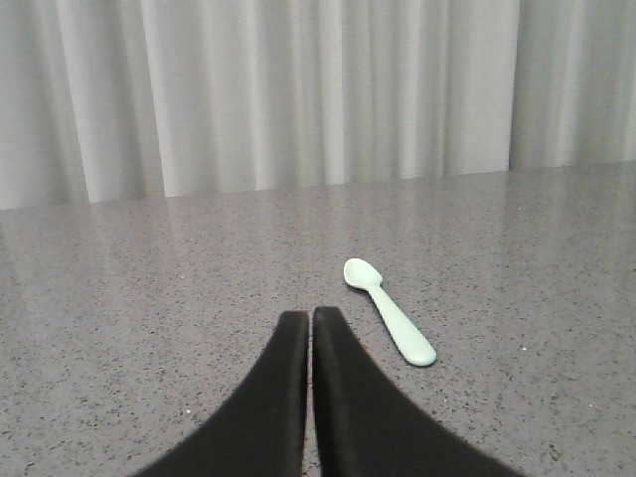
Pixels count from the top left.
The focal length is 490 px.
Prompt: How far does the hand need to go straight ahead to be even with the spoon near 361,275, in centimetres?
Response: 28.4

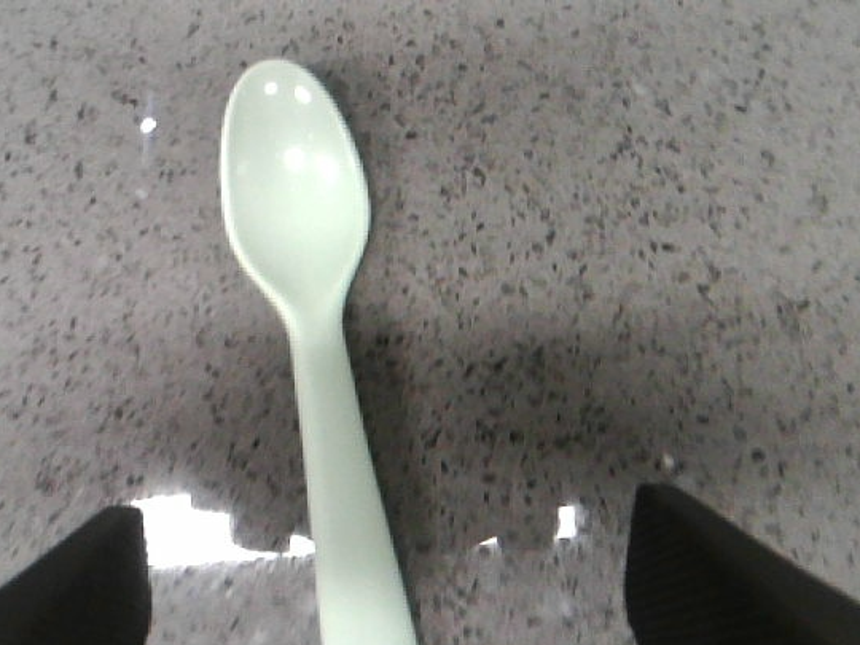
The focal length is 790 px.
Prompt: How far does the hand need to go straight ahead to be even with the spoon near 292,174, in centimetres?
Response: 7.4

